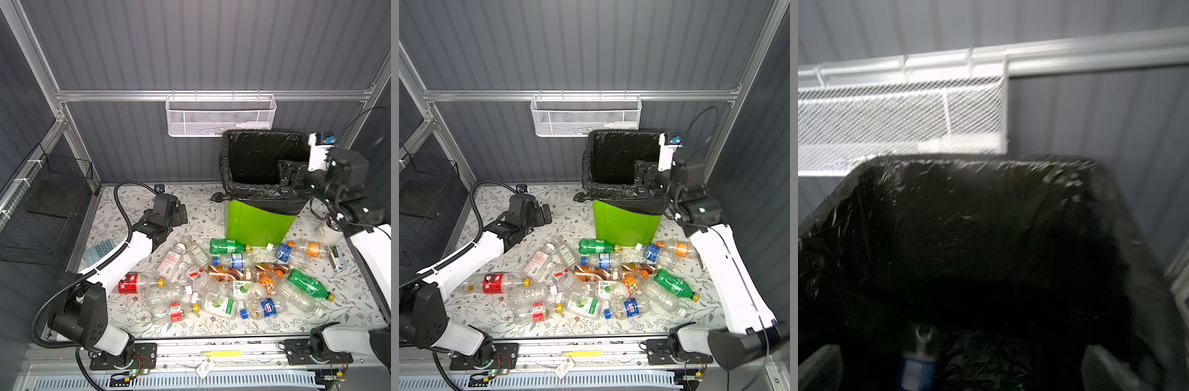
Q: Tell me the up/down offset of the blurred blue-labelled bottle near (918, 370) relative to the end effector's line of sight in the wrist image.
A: 34 cm down
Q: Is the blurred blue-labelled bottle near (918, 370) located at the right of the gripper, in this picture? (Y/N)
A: N
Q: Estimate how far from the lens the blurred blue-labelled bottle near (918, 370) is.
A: around 44 cm
